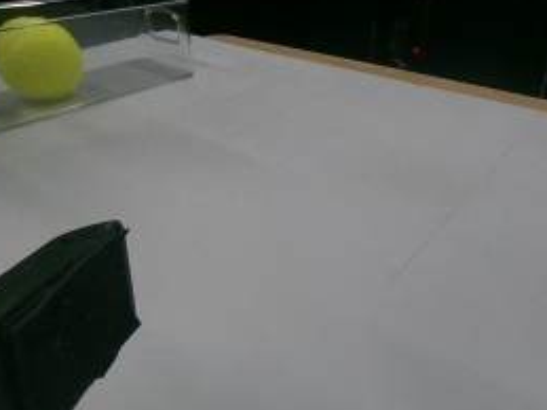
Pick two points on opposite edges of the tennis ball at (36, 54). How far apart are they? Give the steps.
True span ≈ 5.9 cm
Edge pixels: (36, 17), (36, 98)
Apparent span = 98 − 17 = 81 px
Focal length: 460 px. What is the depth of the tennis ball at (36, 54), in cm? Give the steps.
Distance = focal length × true span / apparent span = 460 × 5.9 / 81 = 33.5 cm
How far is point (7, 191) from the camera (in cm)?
27.6
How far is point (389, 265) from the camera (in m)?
0.225
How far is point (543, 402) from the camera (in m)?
0.163
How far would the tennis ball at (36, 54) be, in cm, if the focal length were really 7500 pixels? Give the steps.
Distance = focal length × true span / apparent span = 7500 × 5.9 / 81 = 546.3 cm
